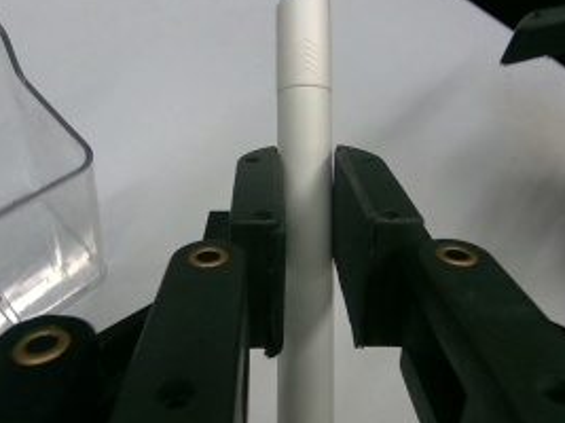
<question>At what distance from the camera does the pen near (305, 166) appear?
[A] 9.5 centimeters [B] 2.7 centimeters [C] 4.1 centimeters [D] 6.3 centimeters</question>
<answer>[A]</answer>
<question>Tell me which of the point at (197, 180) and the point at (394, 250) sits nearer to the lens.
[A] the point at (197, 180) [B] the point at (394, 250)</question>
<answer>[B]</answer>
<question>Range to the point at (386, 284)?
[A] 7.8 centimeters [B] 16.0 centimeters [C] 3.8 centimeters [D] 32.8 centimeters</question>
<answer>[A]</answer>
